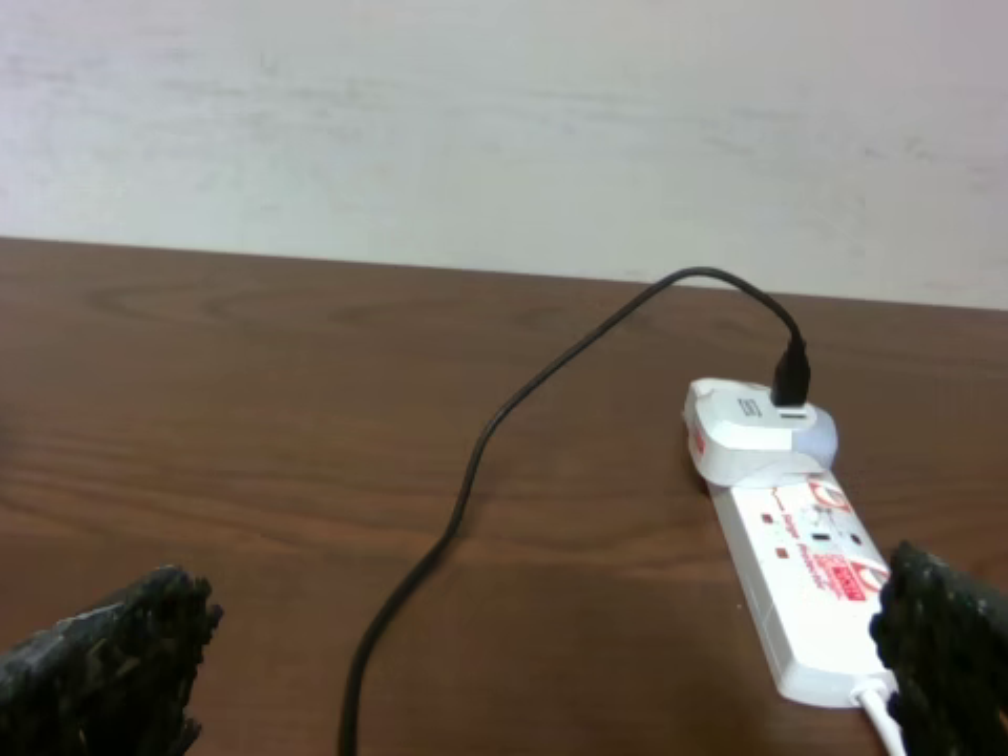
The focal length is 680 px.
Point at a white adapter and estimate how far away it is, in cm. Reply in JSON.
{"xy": [811, 568], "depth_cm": 28.9}
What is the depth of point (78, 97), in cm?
54.6
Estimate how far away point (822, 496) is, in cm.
32.6
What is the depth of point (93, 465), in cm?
35.8
